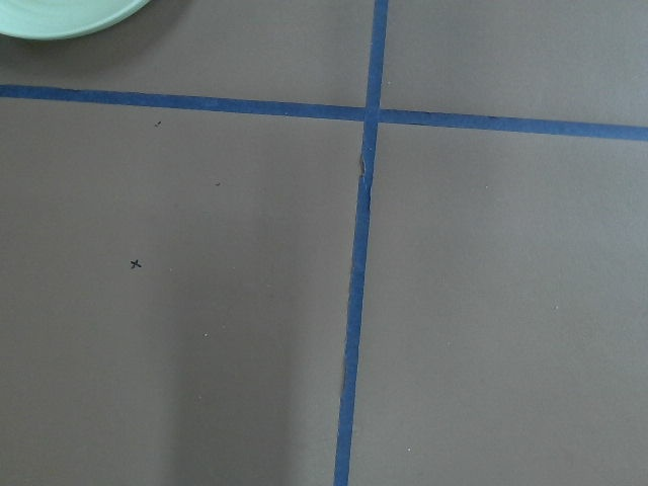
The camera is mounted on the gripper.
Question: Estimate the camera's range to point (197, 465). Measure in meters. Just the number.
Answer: 0.366

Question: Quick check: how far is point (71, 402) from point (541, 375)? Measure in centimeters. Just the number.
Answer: 36.8

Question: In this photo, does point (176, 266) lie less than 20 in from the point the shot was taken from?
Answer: Yes

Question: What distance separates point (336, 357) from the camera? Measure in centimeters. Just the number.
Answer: 36.4

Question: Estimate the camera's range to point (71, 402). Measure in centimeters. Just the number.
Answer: 37.2

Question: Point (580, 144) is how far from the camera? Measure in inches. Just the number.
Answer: 14.2

